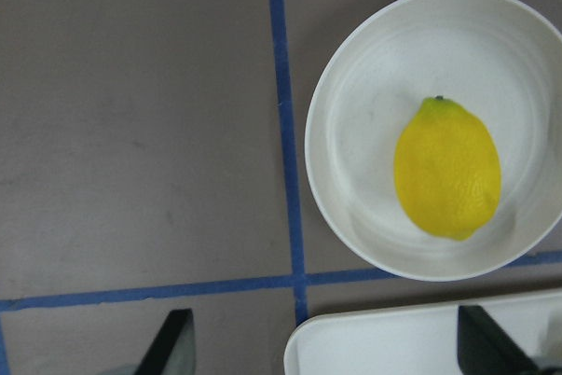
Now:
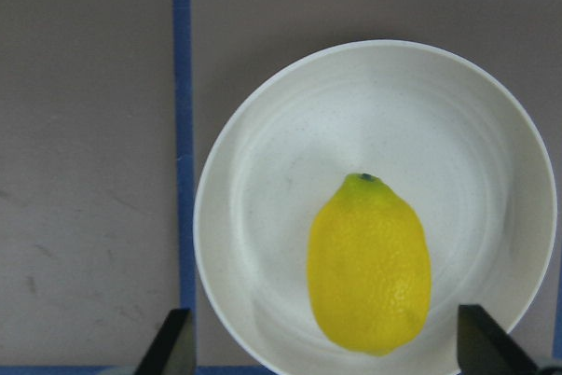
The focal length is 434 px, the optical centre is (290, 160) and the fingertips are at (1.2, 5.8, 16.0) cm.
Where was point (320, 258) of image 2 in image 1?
[411, 163]
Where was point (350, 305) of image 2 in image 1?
[441, 194]
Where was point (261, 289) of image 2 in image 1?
[354, 204]
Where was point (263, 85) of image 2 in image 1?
[352, 34]
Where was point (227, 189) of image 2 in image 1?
[324, 124]
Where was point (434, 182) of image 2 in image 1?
[489, 103]
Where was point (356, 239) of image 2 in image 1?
[441, 141]
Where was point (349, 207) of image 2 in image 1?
[431, 120]
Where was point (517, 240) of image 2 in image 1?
[560, 146]
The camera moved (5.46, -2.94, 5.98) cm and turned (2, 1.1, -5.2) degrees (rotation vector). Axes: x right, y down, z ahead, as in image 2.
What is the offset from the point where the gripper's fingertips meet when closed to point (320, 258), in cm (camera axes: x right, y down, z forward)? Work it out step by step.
In image 1: (411, 163)
Lens distortion: small
Without the rotation = (411, 163) rotated by (-2, -1.1, 5.2) degrees = (401, 189)
Disparity in x = 401 − 320 = 81 px
Pixels from centre = 401 − 290 = 111 px
Depth = (focal length × move right − pixels from centre × move ahead) ÷ disparity = (434 × 5.46 − 111 × 5.98) ÷ 81 = (2369.64 − 663.78) ÷ 81 = 1705.86 ÷ 81 = 21.1 cm
Right of the camera = (x − centre x) × depth ÷ focal length = (320 − 290) × 21.1 ÷ 434 = 1.5 cm
Down from the camera = (y − centre y) × depth ÷ focal length = (258 − 160) × 21.1 ÷ 434 = 4.8 cm
Offset = (right, down, depth) − fingertips = (1.5, 4.8, 21.1) − (1.2, 5.8, 16.0) = (0.3, -1.0, 5.1) cm
Between the fingers? no
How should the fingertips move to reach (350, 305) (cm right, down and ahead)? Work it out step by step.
In image 1: (441, 194)
Lens distortion: small
Without the rotation = (441, 194) rotated by (-2, -1.1, 5.2) degrees = (428, 222)
Disparity in y = 222 − 305 = -83 px
Pixels from centre = 222 − 160 = 62 px
Depth = (focal length × move down − pixels from centre × move ahead) ÷ disparity = (434 × (-2.94) − 62 × 5.98) ÷ (-83) = (-1275.96 − 370.76) ÷ (-83) = -1646.72 ÷ (-83) = 19.8 cm
Right of the camera = (x − centre x) × depth ÷ focal length = (350 − 290) × 19.8 ÷ 434 = 2.7 cm
Down from the camera = (y − centre y) × depth ÷ focal length = (305 − 160) × 19.8 ÷ 434 = 6.6 cm
Offset = (right, down, depth) − fingertips = (2.7, 6.6, 19.8) − (1.2, 5.8, 16.0) = (1.5, 0.8, 3.8) cm
Between the fingers? no
